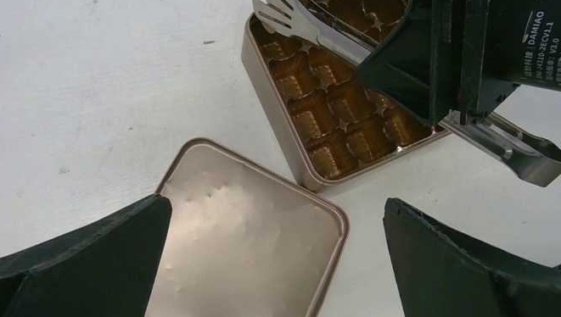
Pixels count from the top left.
Comparing the point at 305,287 and the point at 534,125, the more distant object is the point at 534,125.
From the point at 233,75 to the point at 305,287 it is twenty-three centimetres.
From where the picture was taken, the point at 233,75 is about thirty-nine centimetres away.
